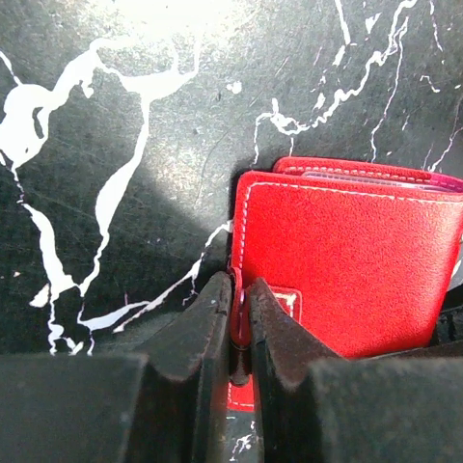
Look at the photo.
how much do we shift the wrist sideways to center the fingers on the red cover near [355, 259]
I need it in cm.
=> 4 to the right
